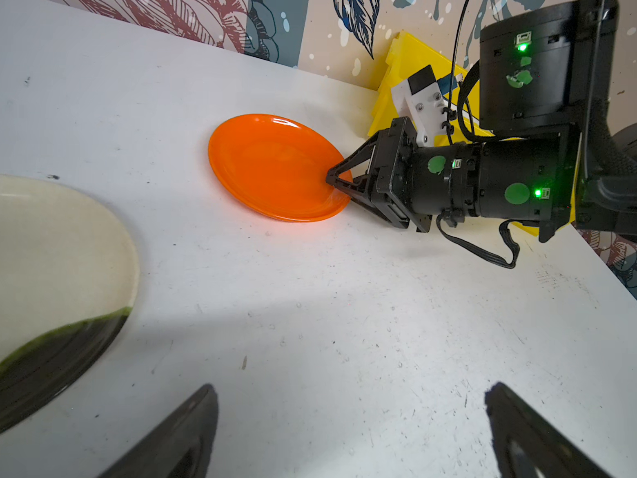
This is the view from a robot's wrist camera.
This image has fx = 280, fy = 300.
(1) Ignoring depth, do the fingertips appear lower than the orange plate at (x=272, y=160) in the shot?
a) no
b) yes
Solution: b
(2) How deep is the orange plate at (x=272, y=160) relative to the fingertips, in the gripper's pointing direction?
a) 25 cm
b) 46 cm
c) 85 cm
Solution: a
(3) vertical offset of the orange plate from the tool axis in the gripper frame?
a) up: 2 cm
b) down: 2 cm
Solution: a
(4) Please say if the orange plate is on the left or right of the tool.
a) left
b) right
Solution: a
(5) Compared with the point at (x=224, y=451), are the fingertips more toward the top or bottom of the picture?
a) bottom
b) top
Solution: b
